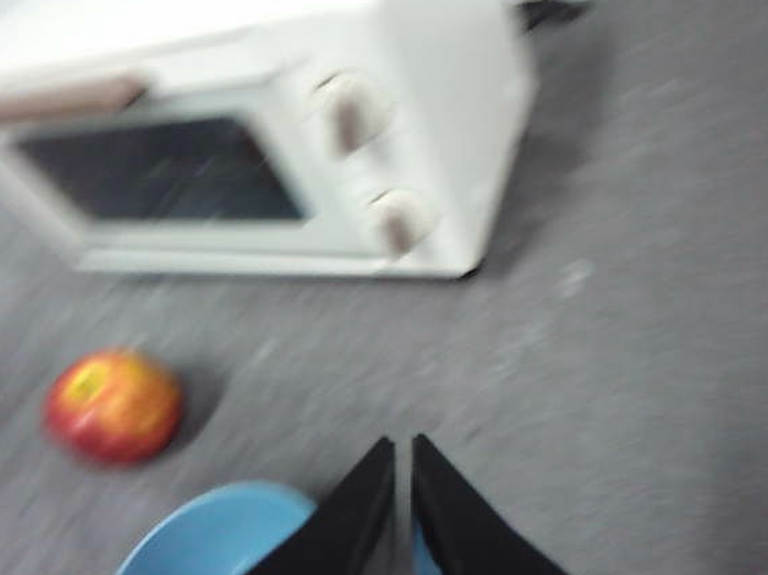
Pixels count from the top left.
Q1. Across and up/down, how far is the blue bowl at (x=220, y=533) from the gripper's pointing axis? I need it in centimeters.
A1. Left: 9.2 centimeters, down: 14.9 centimeters

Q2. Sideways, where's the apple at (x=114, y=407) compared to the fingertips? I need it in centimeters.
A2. Left: 17.0 centimeters

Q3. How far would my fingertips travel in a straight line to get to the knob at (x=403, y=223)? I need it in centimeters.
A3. ~23.8 centimeters

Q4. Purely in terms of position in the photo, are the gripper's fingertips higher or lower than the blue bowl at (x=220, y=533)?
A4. Higher

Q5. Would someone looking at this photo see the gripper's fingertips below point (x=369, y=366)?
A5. Yes

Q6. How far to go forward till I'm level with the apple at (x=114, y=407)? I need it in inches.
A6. ~8.5 inches

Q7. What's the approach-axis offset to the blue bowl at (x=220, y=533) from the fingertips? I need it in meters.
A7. ~0.147 meters

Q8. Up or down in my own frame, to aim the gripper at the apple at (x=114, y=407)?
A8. Down

